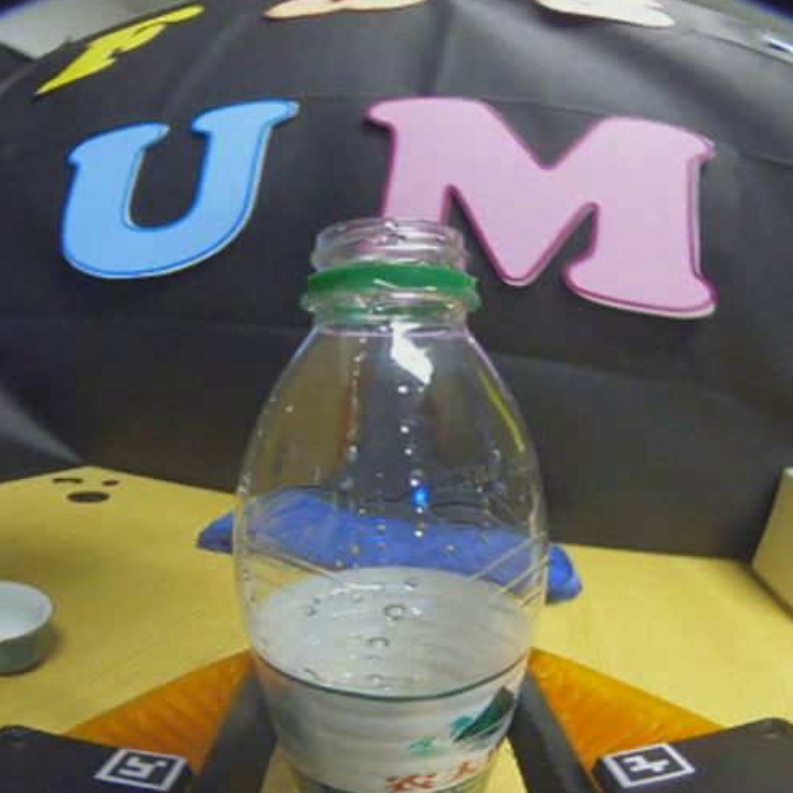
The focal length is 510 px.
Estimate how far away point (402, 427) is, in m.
0.09
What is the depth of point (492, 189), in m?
0.48
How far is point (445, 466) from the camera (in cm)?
9.4
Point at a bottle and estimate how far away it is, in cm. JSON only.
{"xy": [389, 498], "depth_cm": 9.2}
